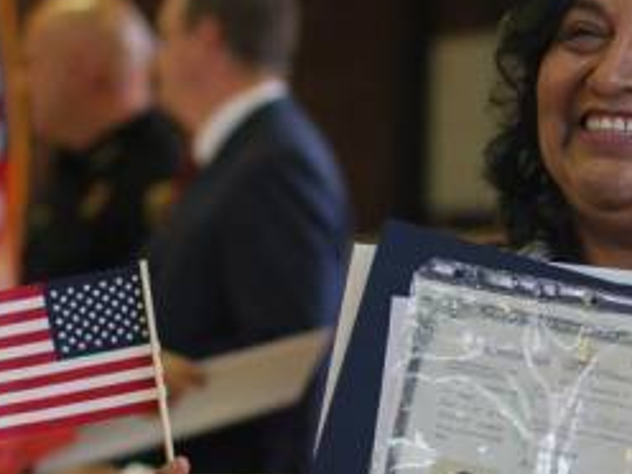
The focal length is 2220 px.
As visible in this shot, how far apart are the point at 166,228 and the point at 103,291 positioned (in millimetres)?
2456

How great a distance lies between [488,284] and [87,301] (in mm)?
434

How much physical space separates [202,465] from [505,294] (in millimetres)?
2531

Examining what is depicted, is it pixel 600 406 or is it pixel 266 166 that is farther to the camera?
pixel 266 166

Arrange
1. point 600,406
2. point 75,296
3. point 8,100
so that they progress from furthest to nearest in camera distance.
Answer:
point 8,100
point 75,296
point 600,406

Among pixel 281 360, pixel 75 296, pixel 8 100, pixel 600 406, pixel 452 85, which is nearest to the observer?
pixel 600 406

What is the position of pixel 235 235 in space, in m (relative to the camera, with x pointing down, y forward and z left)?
(0.00, 4.22, 0.15)

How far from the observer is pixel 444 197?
1150 centimetres

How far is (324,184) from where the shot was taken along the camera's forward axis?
14.3 ft

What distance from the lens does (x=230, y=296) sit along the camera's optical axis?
423 centimetres

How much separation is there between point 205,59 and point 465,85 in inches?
270

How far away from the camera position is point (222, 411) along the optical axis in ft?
12.6

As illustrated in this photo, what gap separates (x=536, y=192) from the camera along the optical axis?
189cm

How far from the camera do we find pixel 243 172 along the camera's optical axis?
4280 millimetres

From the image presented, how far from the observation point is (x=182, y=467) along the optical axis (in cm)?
167

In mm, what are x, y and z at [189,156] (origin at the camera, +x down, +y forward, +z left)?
(-188, 5235, 293)

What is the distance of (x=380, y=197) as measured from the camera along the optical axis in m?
11.5

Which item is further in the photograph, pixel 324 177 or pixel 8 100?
pixel 8 100

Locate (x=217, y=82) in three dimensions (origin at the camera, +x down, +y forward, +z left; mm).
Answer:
(-317, 4597, 200)

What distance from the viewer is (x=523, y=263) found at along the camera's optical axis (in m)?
1.63

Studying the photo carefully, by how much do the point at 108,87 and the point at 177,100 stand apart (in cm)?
70

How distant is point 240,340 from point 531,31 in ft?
8.06

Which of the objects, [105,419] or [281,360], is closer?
[105,419]
